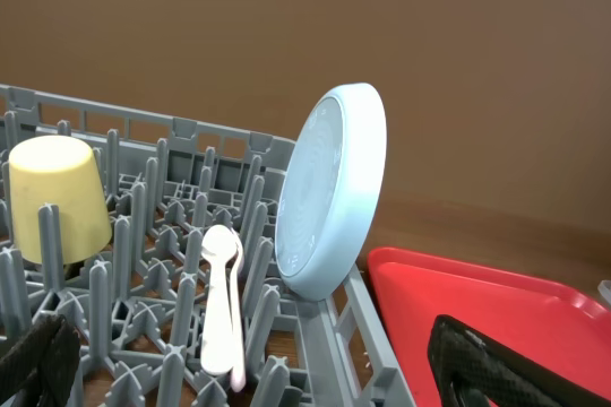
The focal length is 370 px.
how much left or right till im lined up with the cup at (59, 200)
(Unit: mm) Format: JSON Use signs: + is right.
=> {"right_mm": -139}
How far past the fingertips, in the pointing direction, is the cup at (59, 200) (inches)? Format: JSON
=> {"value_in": 6.5}
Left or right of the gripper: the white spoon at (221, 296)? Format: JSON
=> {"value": "left"}
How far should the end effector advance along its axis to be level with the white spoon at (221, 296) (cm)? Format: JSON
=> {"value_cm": 15.9}
